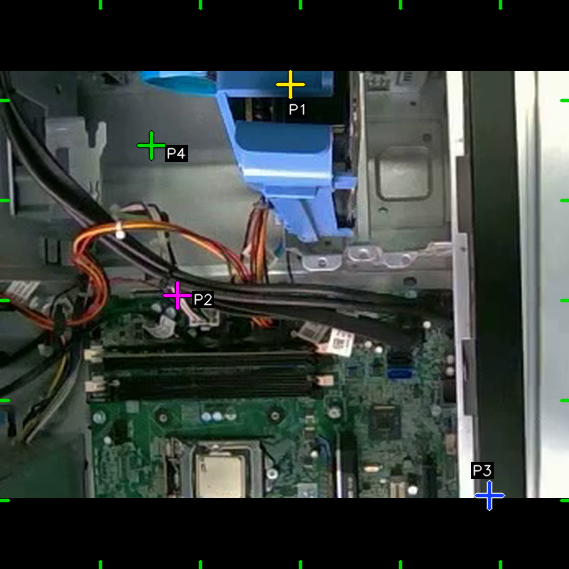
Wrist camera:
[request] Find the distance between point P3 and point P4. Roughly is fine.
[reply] The straight-line distance between point P3 and point P4 is 13 inches.
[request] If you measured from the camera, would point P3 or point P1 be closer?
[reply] Between point P3 and point P1, the one closer to the camera is point P1.
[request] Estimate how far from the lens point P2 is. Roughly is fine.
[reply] The depth at point P2 is 15 inches.
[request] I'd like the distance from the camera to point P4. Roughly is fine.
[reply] Point P4 is at a depth of 18 inches.
